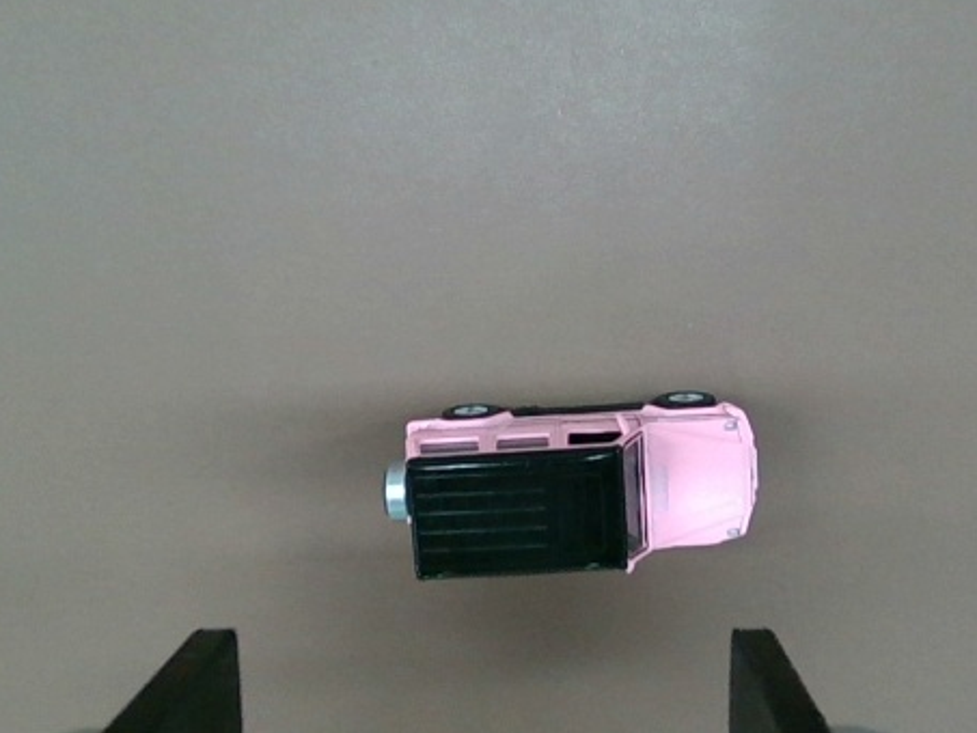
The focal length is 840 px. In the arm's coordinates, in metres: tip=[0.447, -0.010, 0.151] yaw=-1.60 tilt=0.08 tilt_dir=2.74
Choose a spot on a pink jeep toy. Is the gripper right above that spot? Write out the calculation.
Pink jeep toy: at (598, 483)
Where the gripper would land: (517, 470)
Offset right in the image: about 0.026 m
Offset up in the image: about -0.005 m
Image right, in the arm's axes = (cos(yaw), sin(yaw)) = (cos(-1.60), sin(-1.60)) = (-0.029, -1.000)
Image up, in the arm's axes = (-sin(yaw), cos(yaw)) = (1.000, -0.029)
Move = offset right * image right + offset up * image up = 0.026 * (-0.029, -1.000) + (-0.005) * (1.000, -0.029) = (-0.006, -0.026) m
New position = tip + move = (0.447, -0.010) + (-0.006, -0.026) = (0.441, -0.036) m
Distance to move = sqrt((-0.006)^2 + (-0.026)^2) = 0.027 m
Lined up (within 0.02 m)? 0.027 >= 0.02, so no
